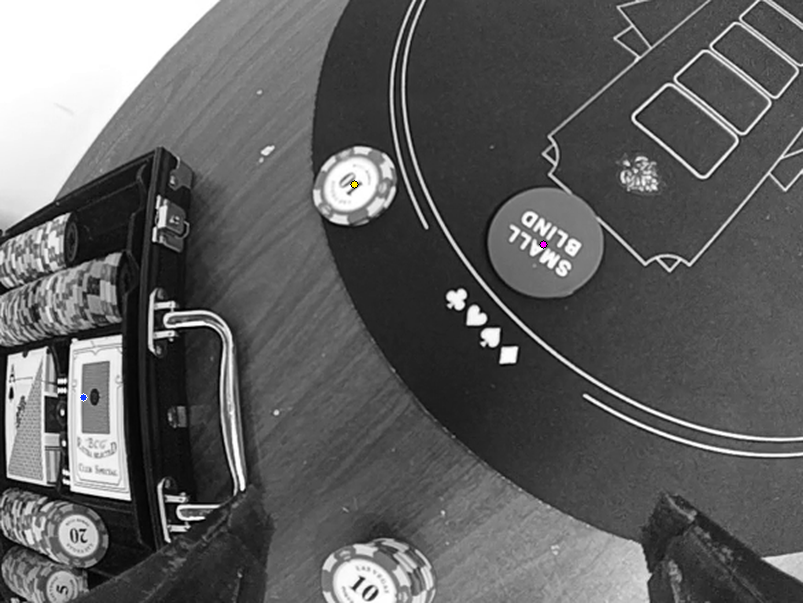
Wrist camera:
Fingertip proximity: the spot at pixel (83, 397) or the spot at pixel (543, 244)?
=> The spot at pixel (543, 244).
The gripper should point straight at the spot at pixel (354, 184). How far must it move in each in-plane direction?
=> 0.048 metres to the left and 0.044 metres up.
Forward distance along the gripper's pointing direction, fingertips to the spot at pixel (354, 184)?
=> Approx. 0.147 metres.
